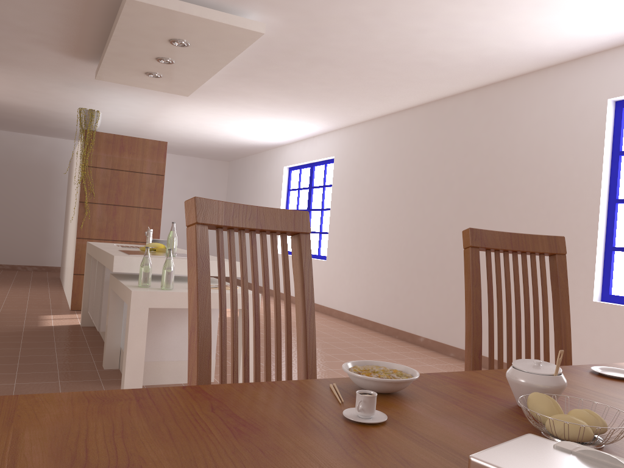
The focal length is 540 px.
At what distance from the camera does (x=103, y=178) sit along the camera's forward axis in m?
6.06

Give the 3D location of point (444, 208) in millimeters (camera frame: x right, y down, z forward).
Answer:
(1296, -247, 5283)

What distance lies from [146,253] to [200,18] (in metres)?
1.57

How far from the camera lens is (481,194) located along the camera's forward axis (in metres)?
4.85

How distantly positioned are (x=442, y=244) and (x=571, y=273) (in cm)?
145

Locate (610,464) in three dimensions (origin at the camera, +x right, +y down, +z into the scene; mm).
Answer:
(300, 231, 543)

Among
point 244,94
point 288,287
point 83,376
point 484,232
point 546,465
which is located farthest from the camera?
point 244,94

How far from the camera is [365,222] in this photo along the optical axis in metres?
6.54

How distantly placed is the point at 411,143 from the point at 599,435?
5247mm

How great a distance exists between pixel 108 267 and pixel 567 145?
3.41 meters

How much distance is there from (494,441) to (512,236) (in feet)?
3.11

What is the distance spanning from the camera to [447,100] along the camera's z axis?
5361 mm

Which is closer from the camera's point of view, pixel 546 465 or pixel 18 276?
pixel 546 465

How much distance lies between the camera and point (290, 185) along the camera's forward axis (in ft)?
29.2

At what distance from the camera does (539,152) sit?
4314 mm

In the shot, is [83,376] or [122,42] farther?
[122,42]

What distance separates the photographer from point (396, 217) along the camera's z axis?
5987 mm

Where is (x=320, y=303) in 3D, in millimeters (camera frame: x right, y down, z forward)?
(121, 957, 7414)

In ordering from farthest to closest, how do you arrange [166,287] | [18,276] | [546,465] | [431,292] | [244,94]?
[18,276] → [244,94] → [431,292] → [166,287] → [546,465]

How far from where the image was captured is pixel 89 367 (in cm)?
368

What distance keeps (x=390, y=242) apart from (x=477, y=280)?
4.57m

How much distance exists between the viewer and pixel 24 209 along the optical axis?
32.4 ft

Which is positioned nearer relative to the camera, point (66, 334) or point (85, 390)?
point (85, 390)
